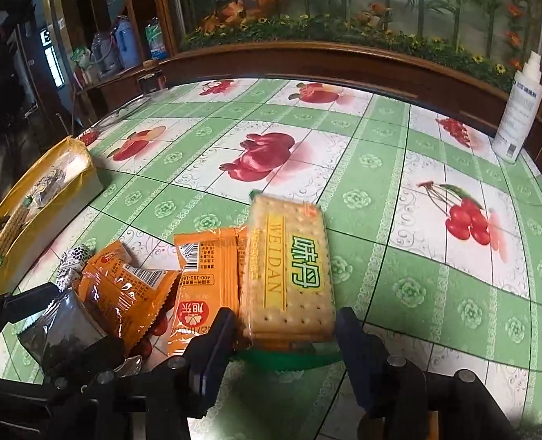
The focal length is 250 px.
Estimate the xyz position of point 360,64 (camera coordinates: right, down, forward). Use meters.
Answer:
(0.347, -0.645, 0.832)

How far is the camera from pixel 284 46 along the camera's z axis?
2.939 ft

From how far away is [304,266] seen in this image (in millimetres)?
132

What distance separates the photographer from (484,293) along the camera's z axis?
0.124 m

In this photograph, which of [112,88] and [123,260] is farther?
[112,88]

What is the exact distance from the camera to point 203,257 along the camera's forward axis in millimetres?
148

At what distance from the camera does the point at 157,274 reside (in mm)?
150

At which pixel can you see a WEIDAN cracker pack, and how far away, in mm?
(290, 271), 127 mm

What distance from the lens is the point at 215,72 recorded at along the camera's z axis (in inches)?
43.94

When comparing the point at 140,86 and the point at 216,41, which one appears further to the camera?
the point at 216,41

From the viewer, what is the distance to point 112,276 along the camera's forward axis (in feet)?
0.466

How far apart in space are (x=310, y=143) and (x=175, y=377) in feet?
0.794

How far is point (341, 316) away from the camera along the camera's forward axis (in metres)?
0.103

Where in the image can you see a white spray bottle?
[521, 111]

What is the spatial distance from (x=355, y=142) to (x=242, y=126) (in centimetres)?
13.8

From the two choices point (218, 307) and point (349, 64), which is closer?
point (218, 307)

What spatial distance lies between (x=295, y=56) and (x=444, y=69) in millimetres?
614

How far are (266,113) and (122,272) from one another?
0.262m

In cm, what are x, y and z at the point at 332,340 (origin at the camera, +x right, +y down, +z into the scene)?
(3.0, 5.9, 11.1)
